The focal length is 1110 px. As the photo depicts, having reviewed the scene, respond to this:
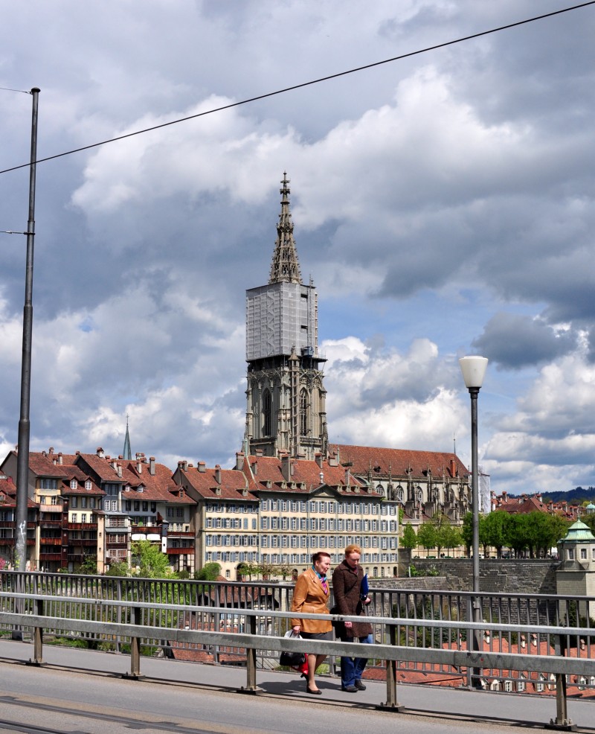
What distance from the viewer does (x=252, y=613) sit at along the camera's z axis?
14.1 metres

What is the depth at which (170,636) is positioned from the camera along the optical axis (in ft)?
46.7

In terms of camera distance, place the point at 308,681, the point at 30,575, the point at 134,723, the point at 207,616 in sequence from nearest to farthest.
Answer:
1. the point at 134,723
2. the point at 308,681
3. the point at 207,616
4. the point at 30,575

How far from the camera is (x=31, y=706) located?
39.5ft

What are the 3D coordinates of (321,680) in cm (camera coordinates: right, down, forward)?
(32, 414, 1462)

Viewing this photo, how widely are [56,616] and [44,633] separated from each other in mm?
874

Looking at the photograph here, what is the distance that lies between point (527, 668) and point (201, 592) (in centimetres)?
675

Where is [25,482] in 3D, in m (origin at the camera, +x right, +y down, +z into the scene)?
(-5.14, 2.19, 20.97)

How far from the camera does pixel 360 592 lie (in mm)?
14000

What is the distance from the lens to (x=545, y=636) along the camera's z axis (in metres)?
14.3

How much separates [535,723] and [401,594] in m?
3.88

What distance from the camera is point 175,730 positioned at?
10.5m

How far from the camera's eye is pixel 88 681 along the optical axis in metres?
14.2

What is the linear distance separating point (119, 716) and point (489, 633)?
613 centimetres

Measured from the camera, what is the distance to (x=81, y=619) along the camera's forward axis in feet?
53.8

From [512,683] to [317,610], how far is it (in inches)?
107

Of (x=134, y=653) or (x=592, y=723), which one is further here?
(x=134, y=653)

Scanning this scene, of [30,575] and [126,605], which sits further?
[30,575]

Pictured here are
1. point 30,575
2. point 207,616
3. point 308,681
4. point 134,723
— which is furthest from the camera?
point 30,575

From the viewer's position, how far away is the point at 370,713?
12.1 meters

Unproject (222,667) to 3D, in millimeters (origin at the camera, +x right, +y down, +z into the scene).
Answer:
(-1078, 4287, 15836)

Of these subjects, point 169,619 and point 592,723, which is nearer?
point 592,723

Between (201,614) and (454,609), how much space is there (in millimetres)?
3586
